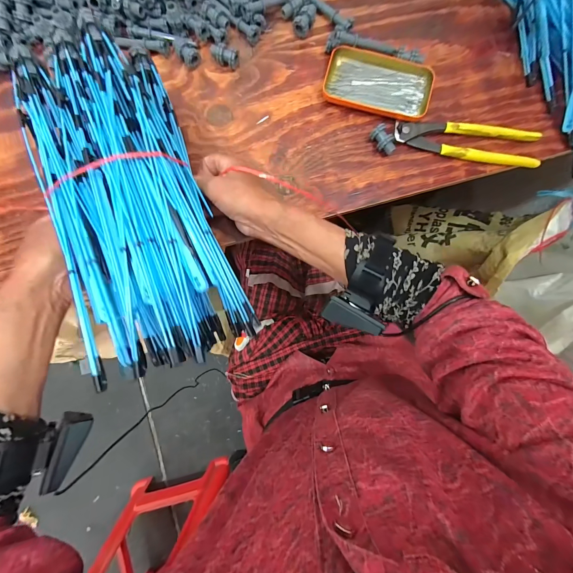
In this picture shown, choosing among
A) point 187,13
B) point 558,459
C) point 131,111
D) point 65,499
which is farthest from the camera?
point 65,499

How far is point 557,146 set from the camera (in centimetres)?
39.5

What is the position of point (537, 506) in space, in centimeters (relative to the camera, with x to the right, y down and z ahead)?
(12.6, 11.0, 14.3)

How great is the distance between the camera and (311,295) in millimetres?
604

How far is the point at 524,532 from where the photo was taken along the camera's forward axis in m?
0.139

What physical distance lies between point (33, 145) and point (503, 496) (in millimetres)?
473

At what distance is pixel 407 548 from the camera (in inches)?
5.82

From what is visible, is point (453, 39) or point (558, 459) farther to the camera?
point (453, 39)

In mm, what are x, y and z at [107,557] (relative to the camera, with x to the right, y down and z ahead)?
(-535, 807, 857)

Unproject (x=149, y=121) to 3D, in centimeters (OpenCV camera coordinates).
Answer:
(-15.8, -19.3, 31.7)

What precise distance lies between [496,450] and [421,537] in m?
0.071

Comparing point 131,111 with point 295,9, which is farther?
point 295,9

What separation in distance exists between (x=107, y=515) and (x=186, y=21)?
1648 millimetres

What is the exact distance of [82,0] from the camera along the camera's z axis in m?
0.375

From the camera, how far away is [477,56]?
0.400m

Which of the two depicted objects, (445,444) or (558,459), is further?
(445,444)

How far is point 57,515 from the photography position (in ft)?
3.875

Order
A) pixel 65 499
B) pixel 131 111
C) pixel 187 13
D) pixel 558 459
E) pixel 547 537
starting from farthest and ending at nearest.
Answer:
pixel 65 499 → pixel 187 13 → pixel 131 111 → pixel 558 459 → pixel 547 537

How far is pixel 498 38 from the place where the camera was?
40.4cm

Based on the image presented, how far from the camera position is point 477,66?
40.3 cm

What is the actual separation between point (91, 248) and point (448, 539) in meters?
0.355

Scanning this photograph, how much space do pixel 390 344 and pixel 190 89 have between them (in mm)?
529

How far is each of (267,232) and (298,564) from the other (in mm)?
271
